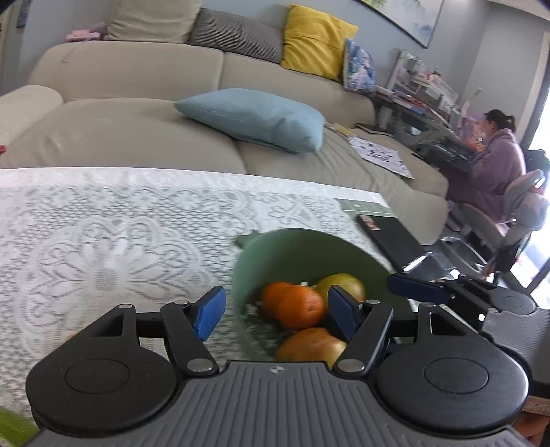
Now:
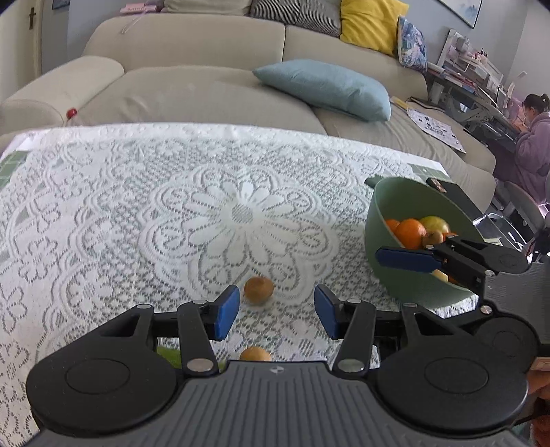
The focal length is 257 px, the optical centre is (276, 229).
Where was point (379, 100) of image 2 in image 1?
[307, 129]
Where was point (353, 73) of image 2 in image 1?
[283, 101]
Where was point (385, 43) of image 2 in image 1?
[330, 68]
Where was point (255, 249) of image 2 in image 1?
hidden
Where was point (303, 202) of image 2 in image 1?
[179, 262]
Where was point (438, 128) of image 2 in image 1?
[383, 154]
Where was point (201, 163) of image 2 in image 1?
[85, 217]
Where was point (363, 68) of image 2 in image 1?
[304, 96]
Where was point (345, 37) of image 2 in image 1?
[286, 63]
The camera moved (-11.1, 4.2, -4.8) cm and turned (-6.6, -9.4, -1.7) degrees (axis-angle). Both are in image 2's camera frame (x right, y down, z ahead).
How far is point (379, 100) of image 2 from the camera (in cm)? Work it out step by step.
Same point in image 1: (307, 129)
Lens distortion: too large to triangulate
Estimated depth ≈ 67.4 cm
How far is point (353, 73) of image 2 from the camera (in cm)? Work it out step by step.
Same point in image 1: (283, 101)
Lens distortion: too large to triangulate
Estimated depth ≈ 73.8 cm
